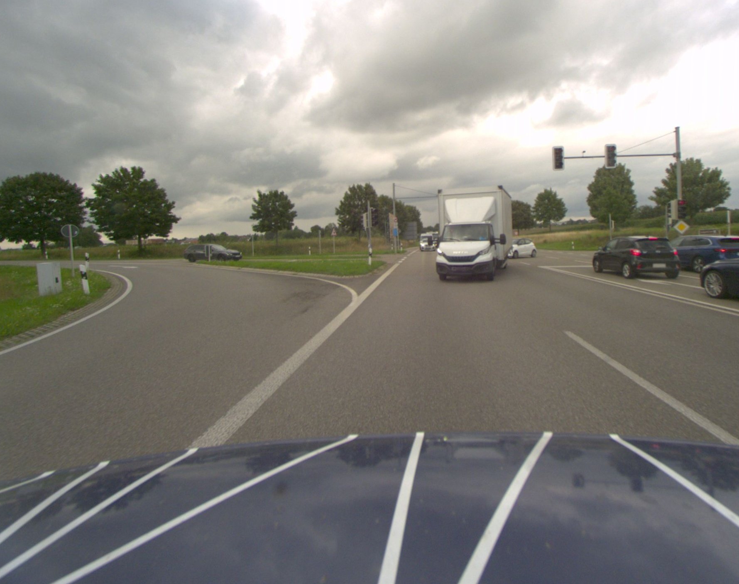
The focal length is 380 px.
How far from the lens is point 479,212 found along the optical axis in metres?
14.2

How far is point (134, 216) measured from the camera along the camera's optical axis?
46510 millimetres

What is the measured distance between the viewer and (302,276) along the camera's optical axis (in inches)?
717

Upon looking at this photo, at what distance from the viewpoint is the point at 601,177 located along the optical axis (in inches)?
2508

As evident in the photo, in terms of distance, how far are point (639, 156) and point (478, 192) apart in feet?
39.6

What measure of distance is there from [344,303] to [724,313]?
337 inches

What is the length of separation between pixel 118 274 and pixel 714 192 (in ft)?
205

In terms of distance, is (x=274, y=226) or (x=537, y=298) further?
(x=274, y=226)

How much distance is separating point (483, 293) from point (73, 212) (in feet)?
209

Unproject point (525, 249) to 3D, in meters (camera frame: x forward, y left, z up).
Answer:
(26.24, -11.55, 3.03)

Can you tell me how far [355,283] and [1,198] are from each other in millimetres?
60163

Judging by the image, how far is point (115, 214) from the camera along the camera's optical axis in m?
46.6

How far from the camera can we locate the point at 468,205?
14.7 meters

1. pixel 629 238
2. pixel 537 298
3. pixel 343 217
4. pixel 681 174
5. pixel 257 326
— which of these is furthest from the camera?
pixel 343 217

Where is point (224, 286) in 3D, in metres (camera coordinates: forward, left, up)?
(15.63, 5.42, 0.31)

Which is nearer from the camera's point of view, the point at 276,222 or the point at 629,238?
the point at 629,238

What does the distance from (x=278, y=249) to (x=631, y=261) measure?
46.2 metres

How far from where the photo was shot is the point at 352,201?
2431 inches

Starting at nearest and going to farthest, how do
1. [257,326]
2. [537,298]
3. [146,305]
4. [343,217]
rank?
[257,326] → [537,298] → [146,305] → [343,217]

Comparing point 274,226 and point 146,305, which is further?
point 274,226

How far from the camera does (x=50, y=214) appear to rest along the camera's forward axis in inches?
2179

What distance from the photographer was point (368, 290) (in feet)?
40.8

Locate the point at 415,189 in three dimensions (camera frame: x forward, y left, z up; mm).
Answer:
(38410, -5023, 10786)
